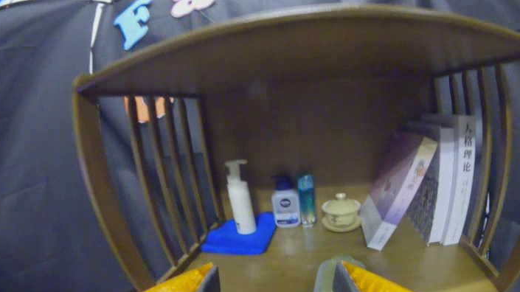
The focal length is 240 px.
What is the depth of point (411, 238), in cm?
42.7
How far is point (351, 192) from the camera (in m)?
0.552
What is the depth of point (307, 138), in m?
0.529
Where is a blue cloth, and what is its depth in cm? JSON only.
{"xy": [228, 242], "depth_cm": 46.5}
